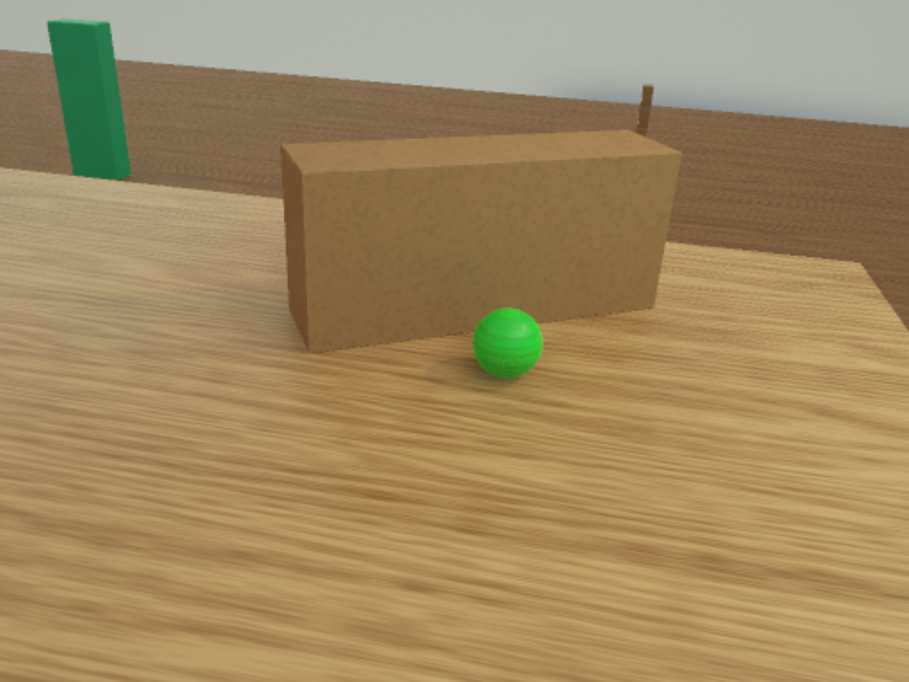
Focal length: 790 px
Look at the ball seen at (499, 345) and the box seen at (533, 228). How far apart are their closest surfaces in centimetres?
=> 3.6
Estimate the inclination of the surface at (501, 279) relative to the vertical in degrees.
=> 0
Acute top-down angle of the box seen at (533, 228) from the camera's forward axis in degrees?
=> 67
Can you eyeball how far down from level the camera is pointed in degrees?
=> 27
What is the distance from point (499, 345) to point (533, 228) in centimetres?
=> 10.0
